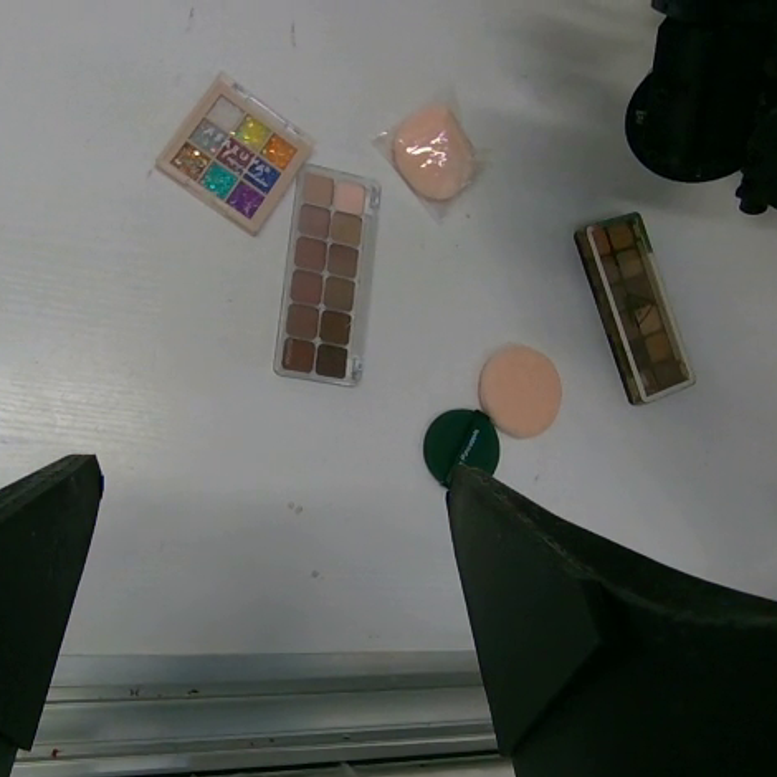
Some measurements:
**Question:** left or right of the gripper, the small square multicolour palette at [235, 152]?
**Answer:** left

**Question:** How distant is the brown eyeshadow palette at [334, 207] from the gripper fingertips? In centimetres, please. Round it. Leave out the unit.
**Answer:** 29

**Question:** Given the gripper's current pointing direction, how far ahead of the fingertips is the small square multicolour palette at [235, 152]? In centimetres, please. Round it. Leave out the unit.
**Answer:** 28

